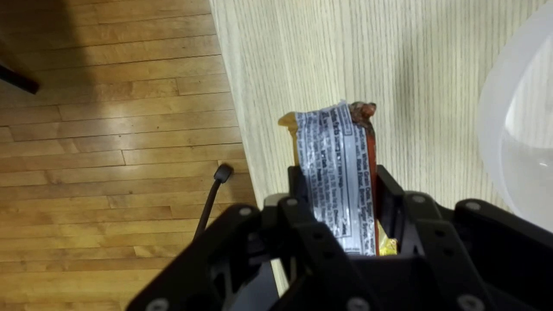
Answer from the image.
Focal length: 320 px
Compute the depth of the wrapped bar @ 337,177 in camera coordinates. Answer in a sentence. From where the picture was taken, the wrapped bar @ 337,177 is about 154 mm away.
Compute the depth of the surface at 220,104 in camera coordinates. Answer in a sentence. From where the picture was taken, the surface at 220,104 is about 1020 mm away.
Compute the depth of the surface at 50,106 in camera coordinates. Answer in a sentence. From where the picture was taken, the surface at 50,106 is about 1062 mm away.
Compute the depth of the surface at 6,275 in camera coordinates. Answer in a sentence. From where the picture was taken, the surface at 6,275 is about 1354 mm away.
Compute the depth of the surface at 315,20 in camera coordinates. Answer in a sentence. From where the picture was taken, the surface at 315,20 is about 255 mm away.
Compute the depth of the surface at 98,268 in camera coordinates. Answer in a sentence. From where the picture was taken, the surface at 98,268 is about 1319 mm away.
